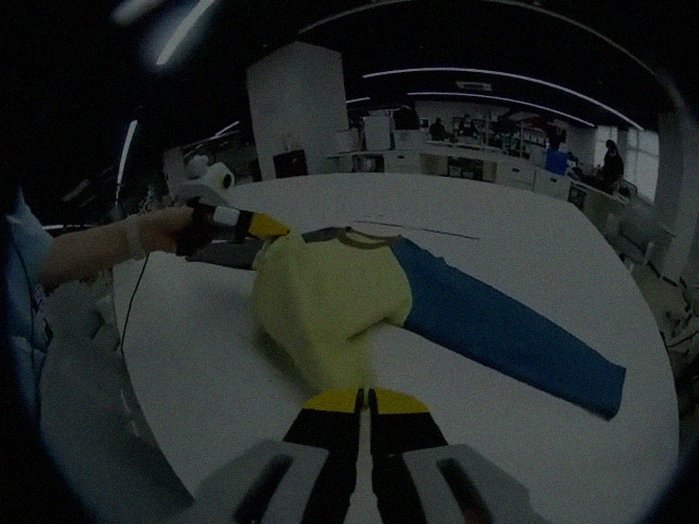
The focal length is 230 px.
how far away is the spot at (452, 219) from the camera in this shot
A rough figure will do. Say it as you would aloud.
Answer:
Fifty centimetres
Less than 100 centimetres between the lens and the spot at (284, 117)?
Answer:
No
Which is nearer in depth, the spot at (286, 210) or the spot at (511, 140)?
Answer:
The spot at (286, 210)
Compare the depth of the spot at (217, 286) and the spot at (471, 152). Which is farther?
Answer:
The spot at (471, 152)
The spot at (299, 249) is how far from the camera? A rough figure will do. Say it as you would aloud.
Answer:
Twenty-four centimetres
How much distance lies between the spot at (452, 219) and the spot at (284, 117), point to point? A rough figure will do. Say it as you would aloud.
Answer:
Two hundred seventy-five centimetres
